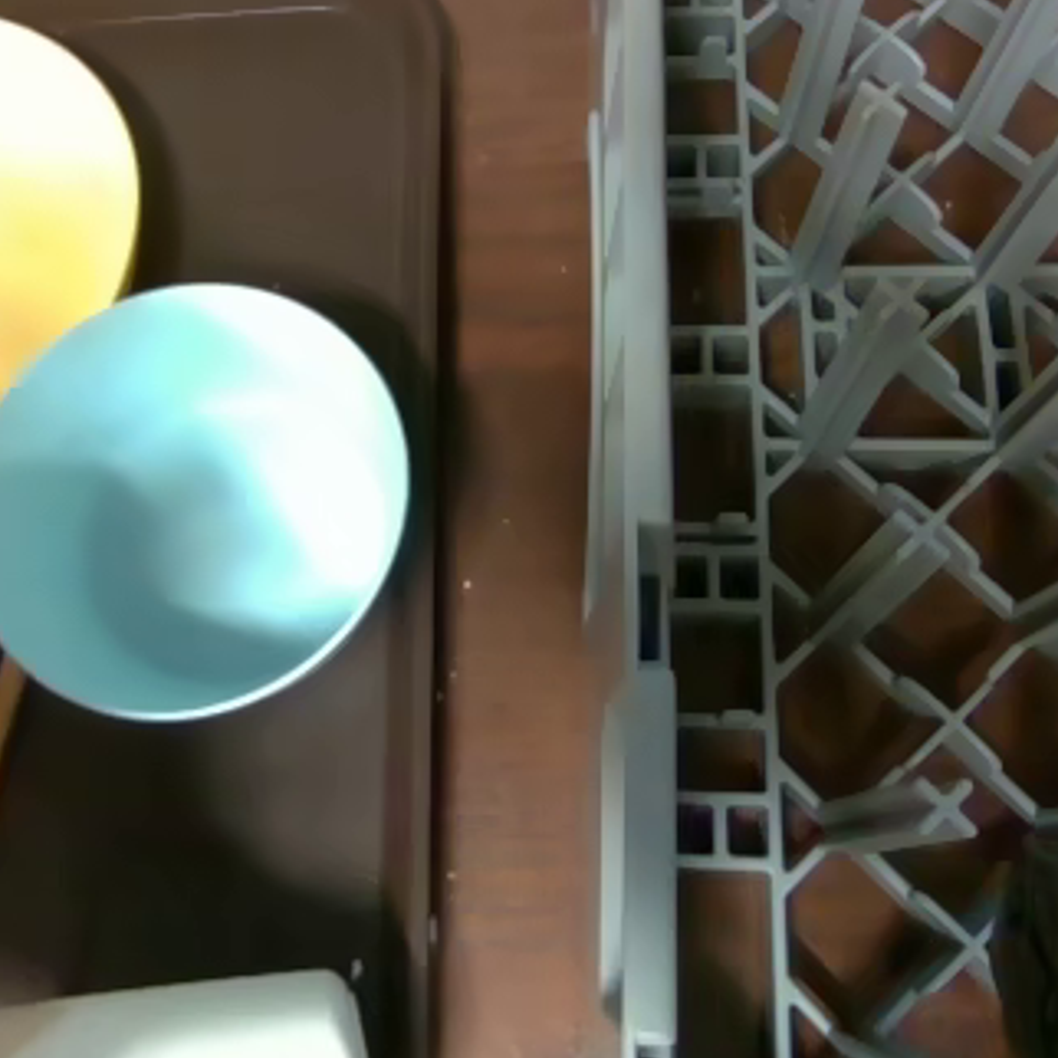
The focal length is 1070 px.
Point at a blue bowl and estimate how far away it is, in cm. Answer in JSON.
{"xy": [182, 494], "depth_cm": 31.8}
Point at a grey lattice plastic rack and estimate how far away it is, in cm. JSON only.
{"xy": [1053, 491], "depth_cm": 29.1}
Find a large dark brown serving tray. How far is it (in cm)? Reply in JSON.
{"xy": [205, 849], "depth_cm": 29.4}
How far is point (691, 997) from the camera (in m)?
0.267
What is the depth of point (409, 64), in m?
0.365
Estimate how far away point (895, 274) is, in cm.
31.0
